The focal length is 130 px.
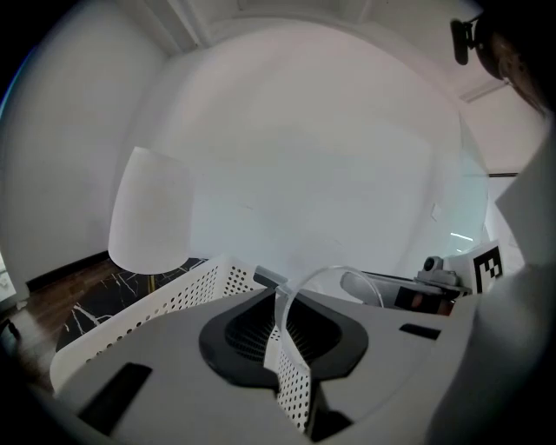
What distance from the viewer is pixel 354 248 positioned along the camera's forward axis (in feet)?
1.944

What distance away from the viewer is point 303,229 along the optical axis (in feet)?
1.941

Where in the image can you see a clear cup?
(348, 279)

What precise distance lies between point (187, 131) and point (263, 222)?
2.166ft

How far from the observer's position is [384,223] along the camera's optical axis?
56.4 centimetres

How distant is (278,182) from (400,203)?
0.646 m

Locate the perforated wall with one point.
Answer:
(292,378)

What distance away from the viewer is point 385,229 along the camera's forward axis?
1.865ft

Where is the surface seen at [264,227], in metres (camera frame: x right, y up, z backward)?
(-0.065, -0.022, -0.600)

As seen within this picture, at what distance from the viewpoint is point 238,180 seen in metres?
0.574

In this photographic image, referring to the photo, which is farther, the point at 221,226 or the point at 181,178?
the point at 221,226

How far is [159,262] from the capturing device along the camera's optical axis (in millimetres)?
166

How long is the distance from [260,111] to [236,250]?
27.25 inches

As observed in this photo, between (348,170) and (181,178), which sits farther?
(348,170)

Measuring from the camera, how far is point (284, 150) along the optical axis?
21.34 inches

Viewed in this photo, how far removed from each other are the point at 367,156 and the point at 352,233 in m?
0.380

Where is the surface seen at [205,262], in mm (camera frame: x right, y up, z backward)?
(-149, -83, -242)

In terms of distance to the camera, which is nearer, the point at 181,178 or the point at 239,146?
the point at 181,178

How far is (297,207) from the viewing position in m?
0.578
